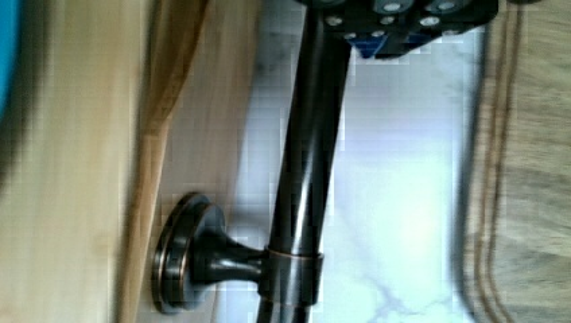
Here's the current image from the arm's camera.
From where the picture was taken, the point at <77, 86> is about 14 cm away.
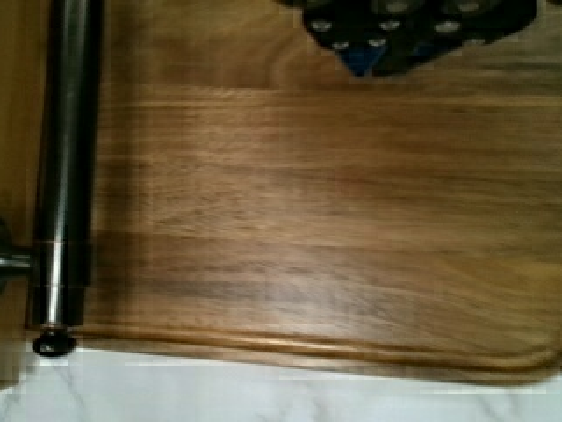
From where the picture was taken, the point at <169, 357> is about 31 cm away.
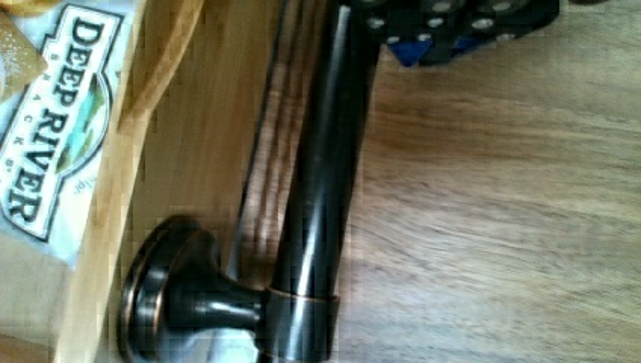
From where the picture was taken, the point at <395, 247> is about 22 cm away.
